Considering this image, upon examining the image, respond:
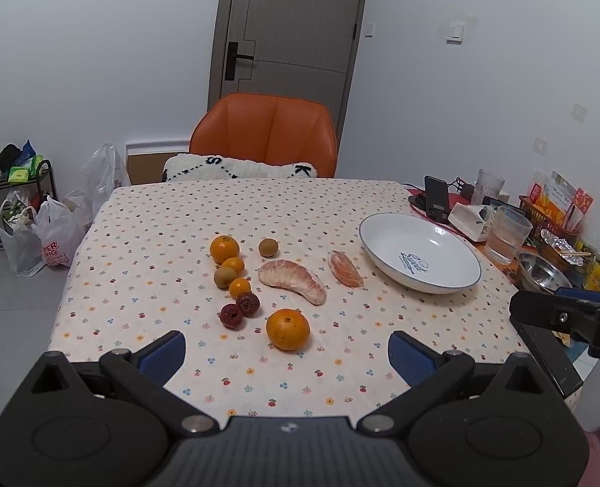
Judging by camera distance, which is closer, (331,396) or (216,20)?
(331,396)

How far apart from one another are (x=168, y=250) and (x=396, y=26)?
166.8cm

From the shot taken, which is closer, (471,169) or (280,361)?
(280,361)

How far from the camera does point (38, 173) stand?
1.221 m

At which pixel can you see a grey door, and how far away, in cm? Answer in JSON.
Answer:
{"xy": [287, 42], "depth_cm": 154.8}

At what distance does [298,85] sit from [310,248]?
5.245 feet

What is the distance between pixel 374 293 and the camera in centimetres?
39.9

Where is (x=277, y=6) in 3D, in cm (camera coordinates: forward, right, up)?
(139.8, -11.5, 138.5)

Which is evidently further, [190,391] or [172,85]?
[172,85]

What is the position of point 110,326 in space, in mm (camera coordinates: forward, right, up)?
(278, -204, -87)

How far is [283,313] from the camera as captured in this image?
0.299 meters

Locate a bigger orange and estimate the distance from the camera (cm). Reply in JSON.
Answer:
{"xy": [225, 249], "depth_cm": 38.8}

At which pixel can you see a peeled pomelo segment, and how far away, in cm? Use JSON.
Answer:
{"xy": [293, 282], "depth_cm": 37.4}

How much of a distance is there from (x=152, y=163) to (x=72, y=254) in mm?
687

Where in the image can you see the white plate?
[378,249]

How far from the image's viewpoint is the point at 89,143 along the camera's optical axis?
4.714ft

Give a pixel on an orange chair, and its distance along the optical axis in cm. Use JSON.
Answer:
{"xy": [264, 137], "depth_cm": 98.2}

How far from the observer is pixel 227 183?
0.638 metres

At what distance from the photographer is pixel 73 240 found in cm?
126.6

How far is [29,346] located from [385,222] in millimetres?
1452

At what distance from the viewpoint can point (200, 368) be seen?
26.2cm

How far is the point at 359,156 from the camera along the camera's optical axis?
1834 mm

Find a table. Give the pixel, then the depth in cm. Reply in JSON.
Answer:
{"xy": [133, 249], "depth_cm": 39.8}
